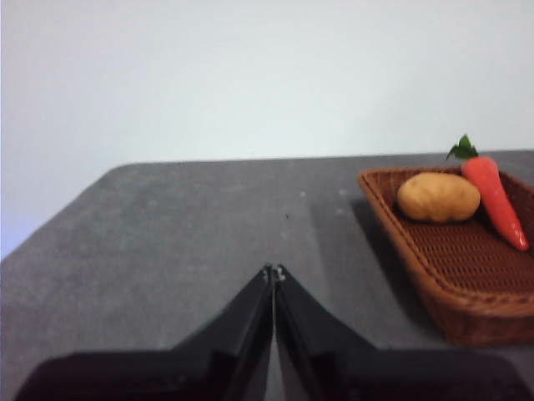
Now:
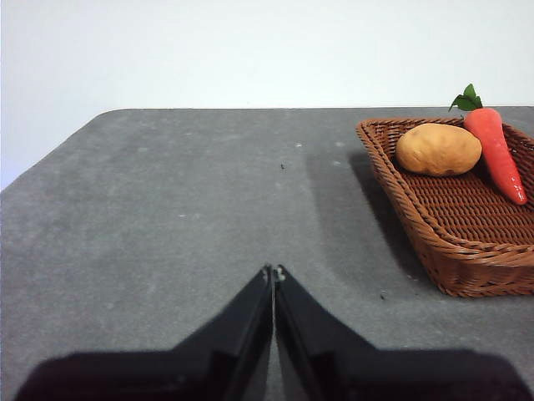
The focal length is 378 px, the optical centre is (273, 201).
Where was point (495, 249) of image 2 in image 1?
[496, 299]
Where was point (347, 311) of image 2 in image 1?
hidden
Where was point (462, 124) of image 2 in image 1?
[460, 173]
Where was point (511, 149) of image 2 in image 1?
[510, 196]
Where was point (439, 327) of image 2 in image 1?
hidden
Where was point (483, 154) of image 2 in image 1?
[482, 202]
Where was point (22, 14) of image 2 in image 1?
[40, 78]
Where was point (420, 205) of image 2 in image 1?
[421, 256]
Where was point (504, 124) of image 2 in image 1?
[501, 172]
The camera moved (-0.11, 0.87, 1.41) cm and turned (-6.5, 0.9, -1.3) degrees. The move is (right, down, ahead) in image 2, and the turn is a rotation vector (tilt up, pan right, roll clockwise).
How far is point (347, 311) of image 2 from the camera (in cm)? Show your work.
Same point in image 1: hidden, so can't triangulate
Estimated depth ≈ 28.6 cm
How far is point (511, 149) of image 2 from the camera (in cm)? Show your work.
Same point in image 1: (510, 196)
Lens distortion: small
Without the rotation = (510, 196) rotated by (6.5, -0.9, 1.3) degrees = (504, 158)
Parallax in y = 158 − 149 = 9 px, too small to triangulate
Estimated depth ≈ 44.1 cm
